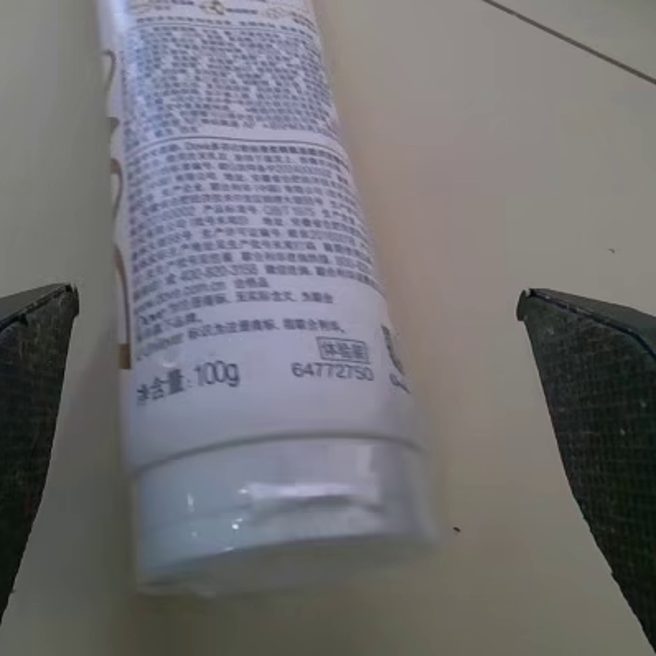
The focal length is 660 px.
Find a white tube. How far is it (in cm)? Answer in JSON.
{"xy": [239, 253], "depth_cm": 10.0}
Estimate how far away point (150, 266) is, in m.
0.10
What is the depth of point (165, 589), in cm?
8.2
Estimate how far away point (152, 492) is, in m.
0.08
